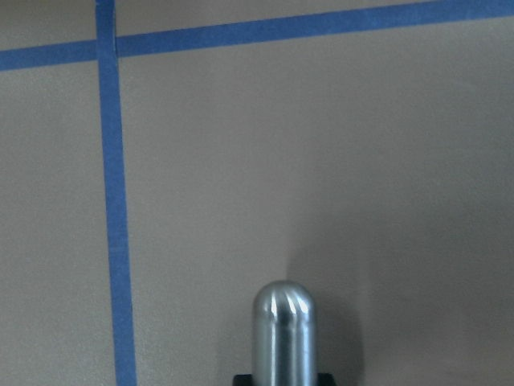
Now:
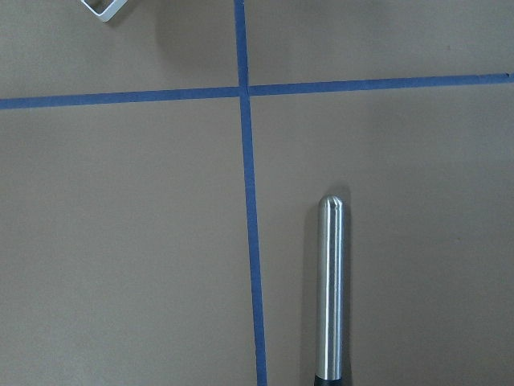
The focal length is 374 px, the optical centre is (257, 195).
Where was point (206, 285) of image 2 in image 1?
out of view
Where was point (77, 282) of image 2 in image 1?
out of view
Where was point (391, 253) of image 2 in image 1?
out of view
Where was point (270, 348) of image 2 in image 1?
out of view
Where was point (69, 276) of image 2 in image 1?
out of view
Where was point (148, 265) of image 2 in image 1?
out of view
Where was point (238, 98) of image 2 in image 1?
[97, 64]
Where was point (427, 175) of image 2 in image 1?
out of view
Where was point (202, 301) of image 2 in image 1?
out of view
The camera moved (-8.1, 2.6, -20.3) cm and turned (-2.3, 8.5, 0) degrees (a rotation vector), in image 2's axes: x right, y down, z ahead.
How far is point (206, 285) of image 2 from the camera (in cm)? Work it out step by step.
Same point in image 1: out of view, so can't triangulate
Estimated depth: about 36.9 cm
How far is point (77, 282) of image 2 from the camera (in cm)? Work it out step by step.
Same point in image 1: out of view, so can't triangulate
Estimated depth: about 36.4 cm
